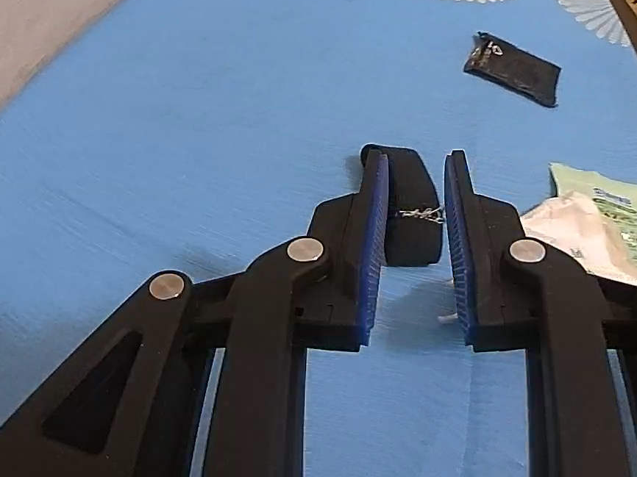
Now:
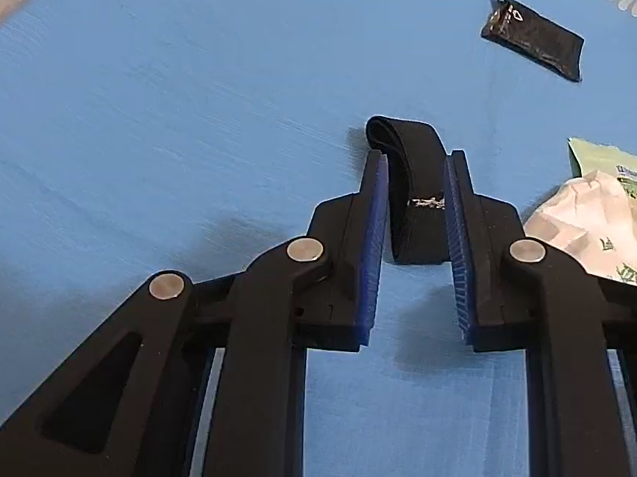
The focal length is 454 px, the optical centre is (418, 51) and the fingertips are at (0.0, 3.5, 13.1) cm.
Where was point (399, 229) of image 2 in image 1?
[389, 239]
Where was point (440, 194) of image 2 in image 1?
[425, 205]
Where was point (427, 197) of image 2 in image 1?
[412, 209]
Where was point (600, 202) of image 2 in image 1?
[574, 218]
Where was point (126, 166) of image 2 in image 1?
[149, 190]
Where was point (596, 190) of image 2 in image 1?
[570, 207]
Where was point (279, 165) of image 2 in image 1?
[284, 188]
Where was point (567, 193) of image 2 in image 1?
[542, 209]
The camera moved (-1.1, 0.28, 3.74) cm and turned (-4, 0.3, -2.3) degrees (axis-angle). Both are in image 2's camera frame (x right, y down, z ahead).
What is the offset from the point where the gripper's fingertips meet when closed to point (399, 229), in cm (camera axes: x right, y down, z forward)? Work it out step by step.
Same point in image 1: (389, 239)
Lens distortion: too large to triangulate
Depth by eye ~ 17.5 cm
Right of the camera ~ -0.7 cm
Down from the camera ~ 7.3 cm
From the fingertips = (right, down, depth) - fingertips = (-0.7, 7.3, 17.5) - (0.0, 3.5, 13.1) = (-0.7, 3.8, 4.4) cm
Would the fingertips close on that exact spot? no
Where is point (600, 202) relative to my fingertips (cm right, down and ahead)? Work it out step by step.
Same point in image 1: (574, 218)
Lens distortion: too large to triangulate
Depth by eye ~ 21.6 cm
Right of the camera ~ 9.6 cm
Down from the camera ~ 8.0 cm
From the fingertips = (right, down, depth) - fingertips = (9.6, 8.0, 21.6) - (0.0, 3.5, 13.1) = (9.6, 4.5, 8.5) cm
Would the fingertips close on that exact spot? no
